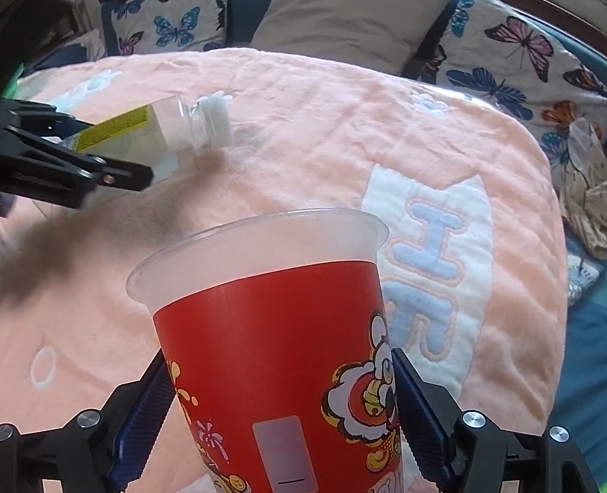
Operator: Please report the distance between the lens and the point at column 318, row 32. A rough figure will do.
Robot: 80 centimetres
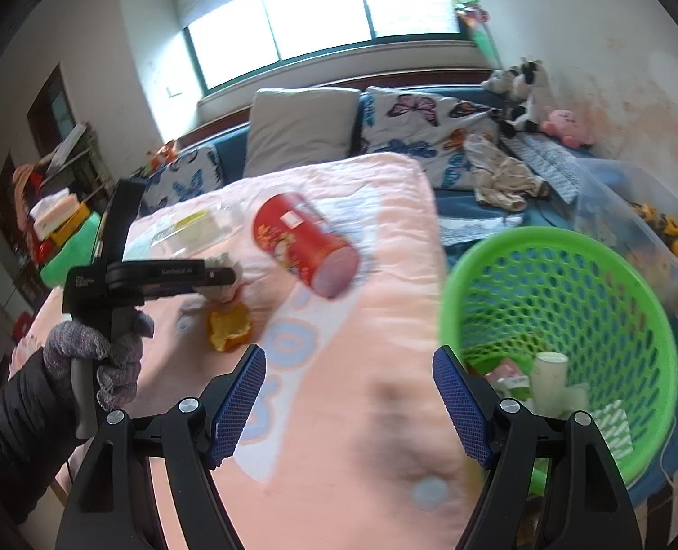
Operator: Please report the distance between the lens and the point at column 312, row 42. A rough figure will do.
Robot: 148 centimetres
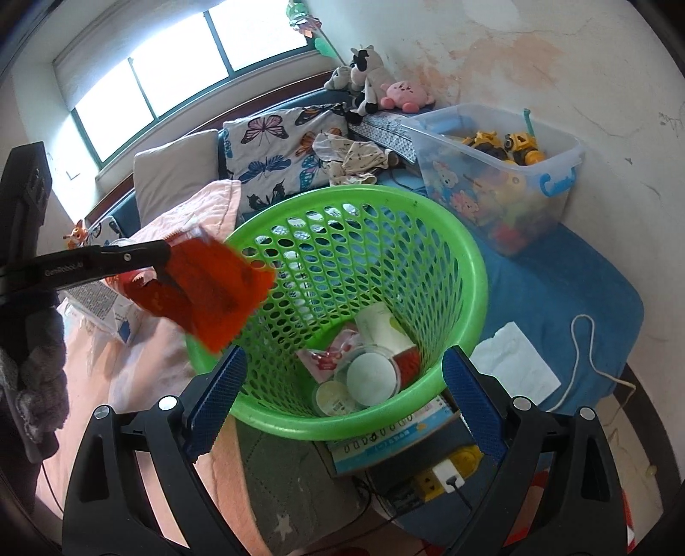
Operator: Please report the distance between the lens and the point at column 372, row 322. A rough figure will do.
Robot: 38 centimetres
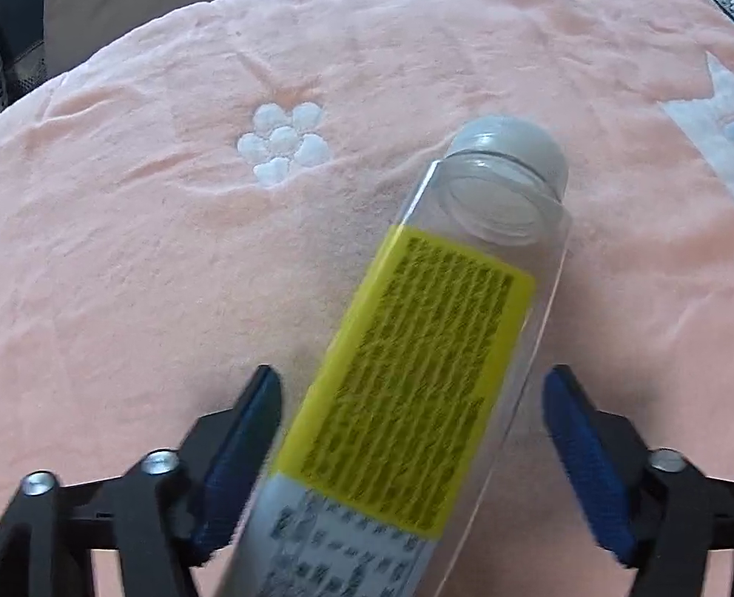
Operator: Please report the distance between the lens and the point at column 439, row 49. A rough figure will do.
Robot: 20 centimetres
